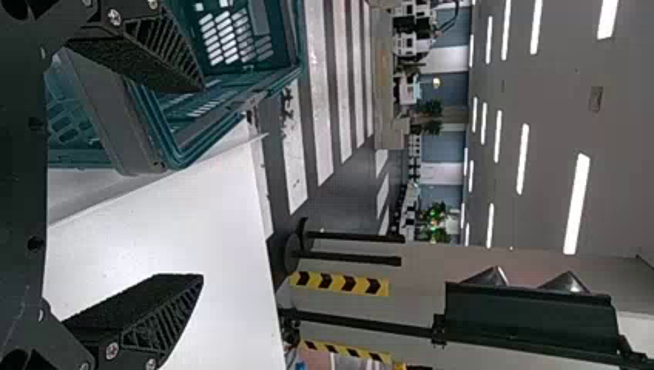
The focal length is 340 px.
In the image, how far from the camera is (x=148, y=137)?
0.716 ft

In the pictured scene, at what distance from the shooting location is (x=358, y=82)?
16.673ft

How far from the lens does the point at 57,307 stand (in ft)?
1.016

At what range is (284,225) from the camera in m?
2.625

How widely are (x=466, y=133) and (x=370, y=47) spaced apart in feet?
30.590

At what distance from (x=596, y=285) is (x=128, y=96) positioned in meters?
3.058

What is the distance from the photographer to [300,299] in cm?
277.2

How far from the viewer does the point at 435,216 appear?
35.480 feet

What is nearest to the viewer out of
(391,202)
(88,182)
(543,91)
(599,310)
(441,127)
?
(88,182)

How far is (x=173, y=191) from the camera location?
1.474 feet

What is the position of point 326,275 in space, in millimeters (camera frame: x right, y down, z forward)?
(-7, 731, 2662)

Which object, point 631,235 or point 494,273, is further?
point 631,235

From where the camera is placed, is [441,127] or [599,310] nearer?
[599,310]

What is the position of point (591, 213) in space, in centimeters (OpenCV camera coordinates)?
(269.4, 30.7, 337.5)

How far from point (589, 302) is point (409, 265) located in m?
1.384

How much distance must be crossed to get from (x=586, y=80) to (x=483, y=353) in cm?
309.9

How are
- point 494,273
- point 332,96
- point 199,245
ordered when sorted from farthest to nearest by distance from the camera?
point 332,96
point 494,273
point 199,245

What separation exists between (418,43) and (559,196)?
6195 mm

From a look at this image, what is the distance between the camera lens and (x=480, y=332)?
5.278 feet

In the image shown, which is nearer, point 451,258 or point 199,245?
point 199,245

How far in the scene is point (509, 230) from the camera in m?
6.622

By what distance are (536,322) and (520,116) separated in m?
5.630

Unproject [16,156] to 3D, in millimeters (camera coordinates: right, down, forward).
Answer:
(-114, -10, 121)
